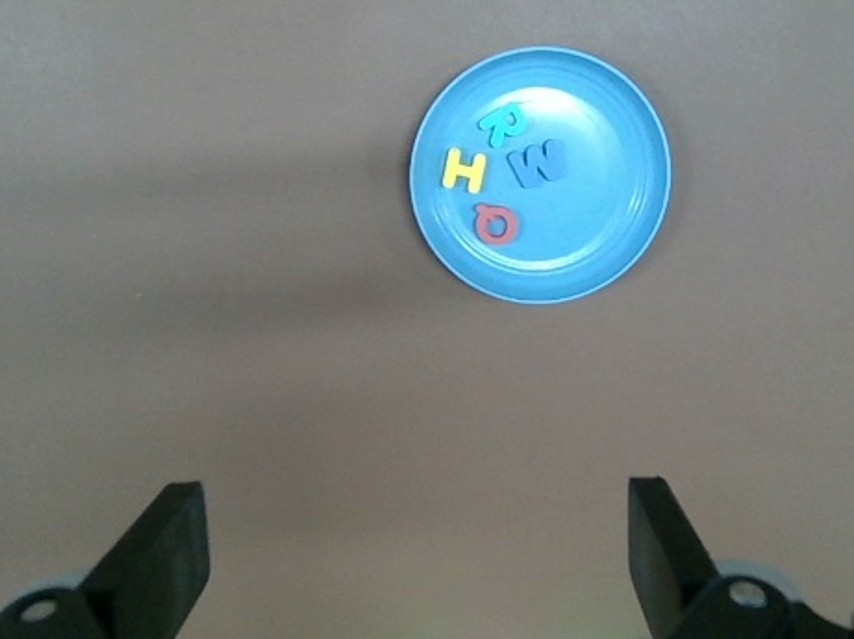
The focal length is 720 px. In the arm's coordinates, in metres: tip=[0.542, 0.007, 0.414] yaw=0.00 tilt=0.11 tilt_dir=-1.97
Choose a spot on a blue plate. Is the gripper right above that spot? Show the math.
Blue plate: pixel (540, 162)
Where the gripper would land: (469, 194)
Gap right in the image ~ 0.055 m
Gap up in the image ~ 0.025 m
Image right, in the arm's axes = (cos(yaw), sin(yaw)) = (cos(0.00), sin(0.00)) = (1.000, 0.000)
Image up, in the arm's axes = (-sin(yaw), cos(yaw)) = (0.000, 1.000)
Move = gap right * image right + gap up * image up = 0.055 * (1.000, 0.000) + 0.025 * (0.000, 1.000) = (0.055, 0.025) m
Target = tip + move = (0.542, 0.007) + (0.055, 0.025) = (0.597, 0.032) m
Length of the move = sqrt(0.055**2 + 0.025**2) = 0.060 m
Lined up (within 0.02 m)? 0.060 >= 0.02, so no
